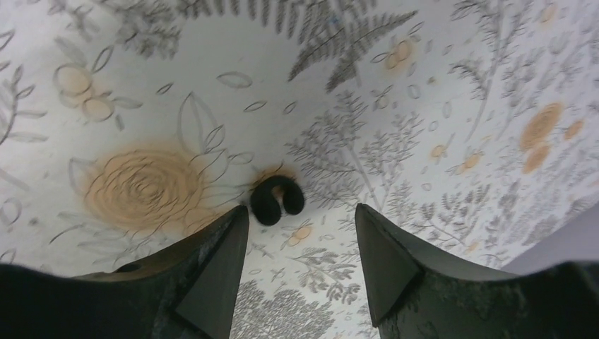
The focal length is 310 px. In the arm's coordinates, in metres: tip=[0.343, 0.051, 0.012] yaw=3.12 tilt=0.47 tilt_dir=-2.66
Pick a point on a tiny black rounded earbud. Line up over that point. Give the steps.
Tiny black rounded earbud: pixel (265, 206)
Going straight down, the gripper lands at: (292, 197)
Gap right in the image ≈ -0.015 m
Gap up in the image ≈ 0.001 m
Image right, in the arm's axes = (cos(yaw), sin(yaw)) = (cos(3.12), sin(3.12)) = (-1.000, 0.022)
Image up, in the arm's axes = (-sin(yaw), cos(yaw)) = (-0.022, -1.000)
Move = gap right * image right + gap up * image up = -0.015 * (-1.000, 0.022) + 0.001 * (-0.022, -1.000) = (0.015, -0.001) m
Target = tip + move = (0.343, 0.051) + (0.015, -0.001) = (0.358, 0.050) m
Length of the move = sqrt(0.015^2 + (-0.001)^2) = 0.015 m
Lined up already (within 0.02 m)? 0.015 < 0.02, so yes
